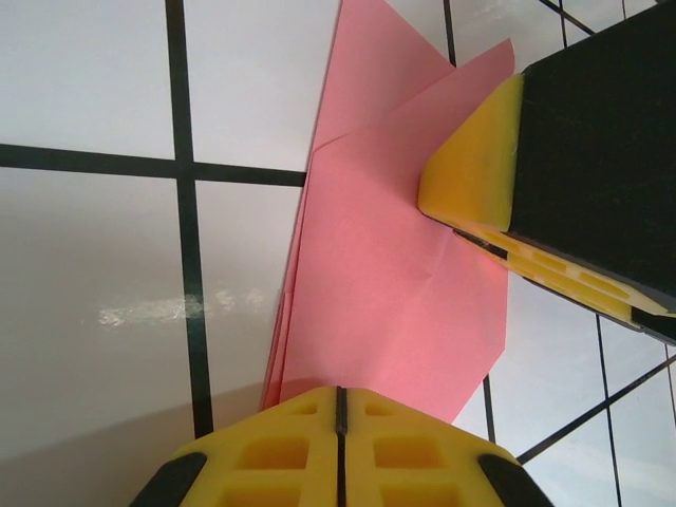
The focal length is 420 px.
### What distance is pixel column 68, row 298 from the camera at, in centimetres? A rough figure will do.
Close to 7cm.

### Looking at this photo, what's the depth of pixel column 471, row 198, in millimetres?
About 94mm.

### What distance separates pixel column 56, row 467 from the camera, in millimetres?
71mm or so.

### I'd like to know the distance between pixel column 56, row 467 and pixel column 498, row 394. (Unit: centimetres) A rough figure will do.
Close to 13cm.

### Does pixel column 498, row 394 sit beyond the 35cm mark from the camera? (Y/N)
N

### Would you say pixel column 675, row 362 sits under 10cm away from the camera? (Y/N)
N

